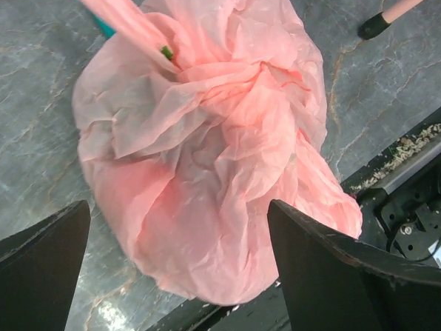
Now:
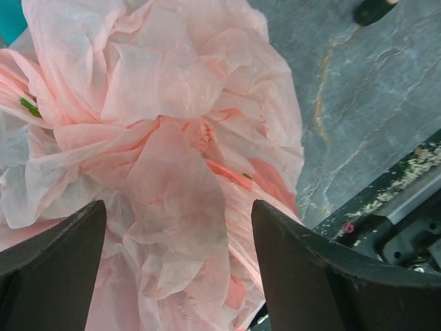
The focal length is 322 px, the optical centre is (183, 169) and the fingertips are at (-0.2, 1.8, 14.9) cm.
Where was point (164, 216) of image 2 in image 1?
[260, 134]
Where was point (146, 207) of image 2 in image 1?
[246, 129]
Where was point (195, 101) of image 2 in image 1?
[286, 57]
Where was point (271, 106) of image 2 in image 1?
[311, 83]
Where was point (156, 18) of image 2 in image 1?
[258, 2]
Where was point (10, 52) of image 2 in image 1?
[161, 14]
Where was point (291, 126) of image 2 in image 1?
[321, 101]
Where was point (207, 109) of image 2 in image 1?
[293, 65]
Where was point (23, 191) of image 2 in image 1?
[140, 121]
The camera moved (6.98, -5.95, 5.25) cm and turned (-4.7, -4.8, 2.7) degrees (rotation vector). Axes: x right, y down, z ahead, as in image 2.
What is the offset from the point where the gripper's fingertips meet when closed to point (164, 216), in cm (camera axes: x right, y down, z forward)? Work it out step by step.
Same point in image 1: (260, 134)
Lens distortion: small
With the camera's turn undone = (260, 134) rotated by (4.7, 4.8, -2.7) degrees = (288, 101)
Parallax in x = 288 - 164 = 124 px
Pixels from centre = 288 - 183 = 105 px
Depth = (focal length * move right - pixels from centre * move ahead) / parallax = (322 * 6.98 - 105 * 5.25) / 124 = (2247.56 - 551.25) / 124 = 1696.31 / 124 = 13.7 cm
Right of the camera = (x - centre x) * depth / focal length = (164 - 183) * 13.7 / 322 = -0.8 cm
Down from the camera = (y - centre y) * depth / focal length = (216 - 169) * 13.7 / 322 = 2.0 cm
Offset = (right, down, depth) - fingertips = (-0.8, 2.0, 13.7) - (-0.2, 1.8, 14.9) = (-0.6, 0.2, -1.2) cm
Between the fingers? yes
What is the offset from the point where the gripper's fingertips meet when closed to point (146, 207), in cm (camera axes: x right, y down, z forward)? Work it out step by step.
Same point in image 1: (246, 129)
Lens distortion: small
With the camera's turn undone = (246, 129) rotated by (4.7, 4.8, -2.7) degrees = (273, 97)
Parallax in x = 273 - 146 = 127 px
Pixels from centre = 273 - 183 = 90 px
Depth = (focal length * move right - pixels from centre * move ahead) / parallax = (322 * 6.98 - 90 * 5.25) / 127 = (2247.56 - 472.5) / 127 = 1775.06 / 127 = 14.0 cm
Right of the camera = (x - centre x) * depth / focal length = (146 - 183) * 14.0 / 322 = -1.6 cm
Down from the camera = (y - centre y) * depth / focal length = (207 - 169) * 14.0 / 322 = 1.7 cm
Offset = (right, down, depth) - fingertips = (-1.6, 1.7, 14.0) - (-0.2, 1.8, 14.9) = (-1.4, -0.1, -0.9) cm
Between the fingers? yes
